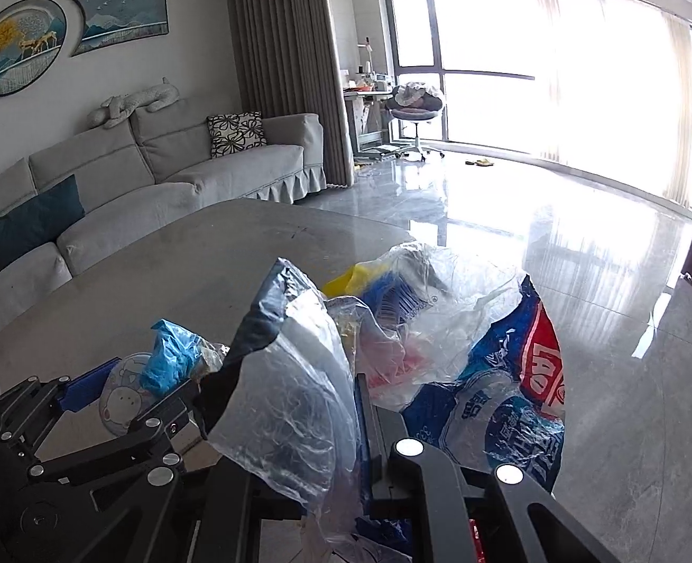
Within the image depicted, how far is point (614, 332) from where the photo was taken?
2.713 ft

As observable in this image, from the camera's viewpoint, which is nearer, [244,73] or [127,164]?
[127,164]

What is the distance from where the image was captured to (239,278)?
0.491m

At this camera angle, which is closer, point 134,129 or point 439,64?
point 134,129

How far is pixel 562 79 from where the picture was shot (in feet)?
7.371

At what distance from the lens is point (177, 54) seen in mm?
1766

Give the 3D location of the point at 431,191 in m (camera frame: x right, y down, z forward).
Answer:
(0.590, -0.628, 2.137)

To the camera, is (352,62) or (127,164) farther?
(352,62)

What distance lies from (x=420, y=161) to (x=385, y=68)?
1448 millimetres

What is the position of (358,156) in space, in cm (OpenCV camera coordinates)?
(13.2, -125.5, 310.6)

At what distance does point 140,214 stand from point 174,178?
44.6 centimetres

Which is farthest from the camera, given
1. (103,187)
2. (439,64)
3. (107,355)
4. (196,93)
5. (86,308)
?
(439,64)

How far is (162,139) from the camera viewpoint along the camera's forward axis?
5.625 feet

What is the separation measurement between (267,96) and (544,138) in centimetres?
273.1

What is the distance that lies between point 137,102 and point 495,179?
2.699m

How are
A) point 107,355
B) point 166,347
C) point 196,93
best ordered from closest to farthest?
point 166,347, point 107,355, point 196,93

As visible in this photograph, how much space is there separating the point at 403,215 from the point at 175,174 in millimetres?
1328

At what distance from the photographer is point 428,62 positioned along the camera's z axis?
3.111 meters

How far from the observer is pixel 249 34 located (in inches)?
77.86

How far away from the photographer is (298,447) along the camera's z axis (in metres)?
0.077

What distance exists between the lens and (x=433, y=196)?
2.045 metres

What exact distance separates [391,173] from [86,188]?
7.399 feet

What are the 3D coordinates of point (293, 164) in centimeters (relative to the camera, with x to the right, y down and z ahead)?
(-31.3, -71.6, 188.3)
